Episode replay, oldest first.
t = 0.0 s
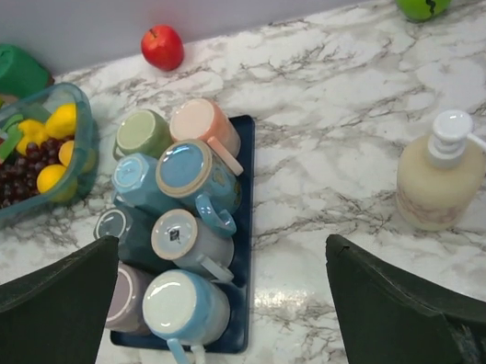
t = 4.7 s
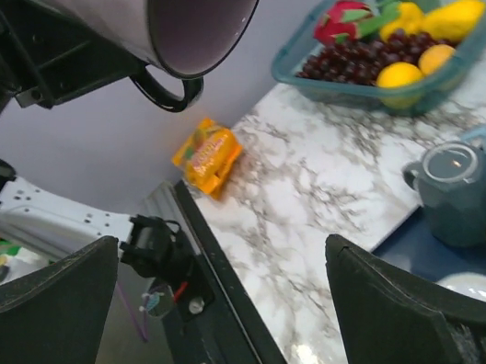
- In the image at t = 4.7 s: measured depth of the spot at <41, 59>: 8.7 inches
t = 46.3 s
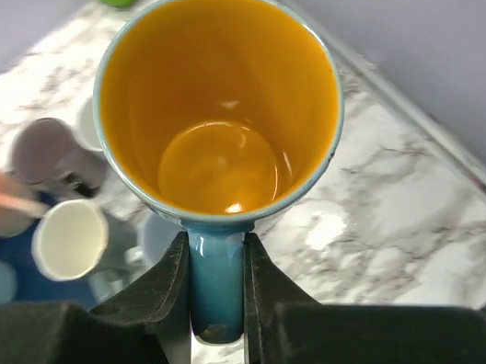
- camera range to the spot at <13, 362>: 1.3 inches
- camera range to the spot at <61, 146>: 17.1 inches
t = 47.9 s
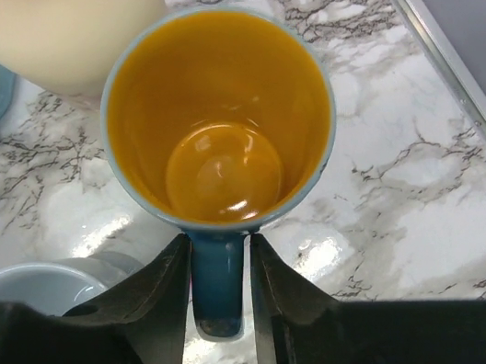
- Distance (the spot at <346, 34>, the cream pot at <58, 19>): 7.7 inches
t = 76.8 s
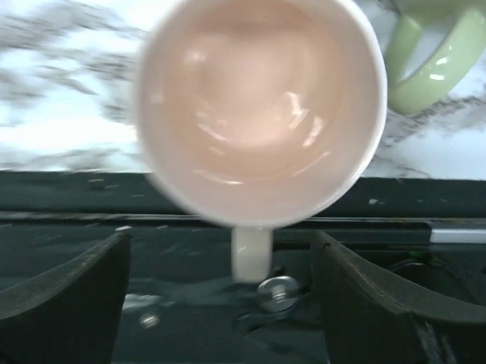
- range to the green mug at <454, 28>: 4.9 inches
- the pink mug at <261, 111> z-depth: 7.3 inches
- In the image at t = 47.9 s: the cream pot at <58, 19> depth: 4.9 inches
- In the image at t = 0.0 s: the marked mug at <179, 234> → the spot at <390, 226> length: 10.6 inches
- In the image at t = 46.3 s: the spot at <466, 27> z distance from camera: 13.4 inches
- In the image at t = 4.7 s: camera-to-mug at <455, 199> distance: 14.2 inches
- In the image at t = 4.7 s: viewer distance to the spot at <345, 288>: 4.7 inches
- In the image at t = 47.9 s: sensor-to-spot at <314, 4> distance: 10.1 inches
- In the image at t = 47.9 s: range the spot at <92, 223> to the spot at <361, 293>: 7.5 inches
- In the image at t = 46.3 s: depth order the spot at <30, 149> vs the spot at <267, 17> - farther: the spot at <30, 149>
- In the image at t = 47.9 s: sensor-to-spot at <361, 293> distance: 9.9 inches
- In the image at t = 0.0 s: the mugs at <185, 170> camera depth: 18.2 inches
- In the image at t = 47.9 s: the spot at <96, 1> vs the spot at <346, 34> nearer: the spot at <96, 1>
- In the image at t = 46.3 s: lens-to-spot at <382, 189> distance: 16.5 inches
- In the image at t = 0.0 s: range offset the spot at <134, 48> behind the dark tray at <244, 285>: 11.0 inches
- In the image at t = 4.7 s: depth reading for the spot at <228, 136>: 28.7 inches
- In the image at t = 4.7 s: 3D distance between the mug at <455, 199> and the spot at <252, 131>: 19.5 inches
